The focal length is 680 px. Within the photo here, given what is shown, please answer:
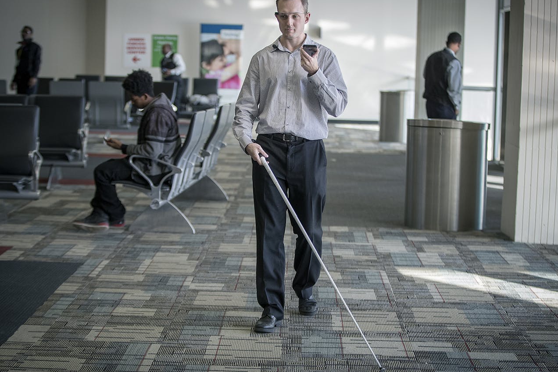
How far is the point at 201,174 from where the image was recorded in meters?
6.58

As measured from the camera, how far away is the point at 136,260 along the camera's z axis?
4724mm

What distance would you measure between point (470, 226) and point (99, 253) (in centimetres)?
301

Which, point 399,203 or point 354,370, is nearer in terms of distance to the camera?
point 354,370

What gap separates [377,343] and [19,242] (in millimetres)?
3069

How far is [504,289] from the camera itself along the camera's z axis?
4181mm

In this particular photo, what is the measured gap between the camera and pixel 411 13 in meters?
18.1

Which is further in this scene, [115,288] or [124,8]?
[124,8]

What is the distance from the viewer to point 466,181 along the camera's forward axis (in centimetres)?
570

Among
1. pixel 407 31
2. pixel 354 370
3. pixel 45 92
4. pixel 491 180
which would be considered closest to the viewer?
pixel 354 370

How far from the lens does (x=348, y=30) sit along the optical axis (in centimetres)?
1818

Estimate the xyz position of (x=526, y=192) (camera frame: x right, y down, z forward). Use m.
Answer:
(1.93, 0.05, 5.35)

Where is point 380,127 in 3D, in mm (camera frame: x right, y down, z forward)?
(2111, -1204, 14195)

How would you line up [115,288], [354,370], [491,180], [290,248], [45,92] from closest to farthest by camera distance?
[354,370] → [115,288] → [290,248] → [491,180] → [45,92]

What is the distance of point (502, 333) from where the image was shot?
3.45 m

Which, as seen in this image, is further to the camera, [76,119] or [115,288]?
[76,119]

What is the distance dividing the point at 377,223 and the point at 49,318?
10.5 ft

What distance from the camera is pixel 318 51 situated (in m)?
3.26

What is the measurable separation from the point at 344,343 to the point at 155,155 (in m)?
2.65

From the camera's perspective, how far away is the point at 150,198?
6973 mm

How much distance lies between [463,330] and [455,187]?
2.36 meters

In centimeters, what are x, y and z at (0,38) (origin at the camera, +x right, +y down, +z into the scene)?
(-785, -416, 1916)

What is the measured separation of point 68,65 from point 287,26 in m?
17.5
